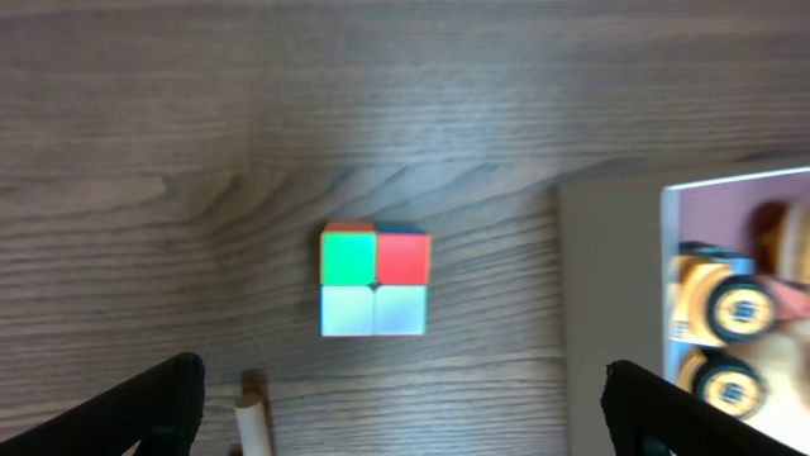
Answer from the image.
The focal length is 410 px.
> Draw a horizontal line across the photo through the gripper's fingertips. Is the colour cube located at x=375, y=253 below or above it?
Above.
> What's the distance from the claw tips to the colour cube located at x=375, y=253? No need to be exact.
0.10 m.
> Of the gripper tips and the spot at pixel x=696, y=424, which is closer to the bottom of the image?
The spot at pixel x=696, y=424.
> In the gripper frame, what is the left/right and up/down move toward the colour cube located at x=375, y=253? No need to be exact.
0.01 m to the left and 0.02 m down.
